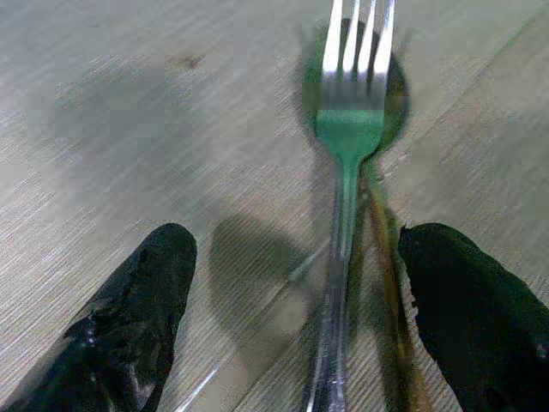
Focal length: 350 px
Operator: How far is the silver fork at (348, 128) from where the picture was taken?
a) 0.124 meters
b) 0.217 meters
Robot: a
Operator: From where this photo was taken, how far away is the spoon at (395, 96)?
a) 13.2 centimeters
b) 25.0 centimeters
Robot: a
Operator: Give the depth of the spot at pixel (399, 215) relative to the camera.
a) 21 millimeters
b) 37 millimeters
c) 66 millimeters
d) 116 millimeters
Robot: d
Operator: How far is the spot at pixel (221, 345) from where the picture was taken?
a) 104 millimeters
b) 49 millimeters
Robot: a
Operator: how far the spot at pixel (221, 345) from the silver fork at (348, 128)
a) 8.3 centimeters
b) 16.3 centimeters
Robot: a
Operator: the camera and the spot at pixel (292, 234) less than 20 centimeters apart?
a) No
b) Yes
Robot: b
